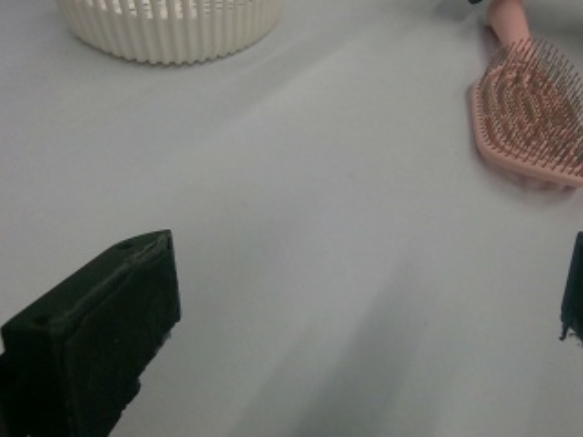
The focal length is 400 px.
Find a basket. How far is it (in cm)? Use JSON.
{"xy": [148, 31], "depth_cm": 22.1}
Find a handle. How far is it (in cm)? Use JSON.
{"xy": [507, 22], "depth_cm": 32.7}
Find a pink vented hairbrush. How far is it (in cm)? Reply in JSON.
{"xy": [538, 132], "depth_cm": 24.9}
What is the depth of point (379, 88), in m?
0.28
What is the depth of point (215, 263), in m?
0.17
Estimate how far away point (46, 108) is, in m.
0.21
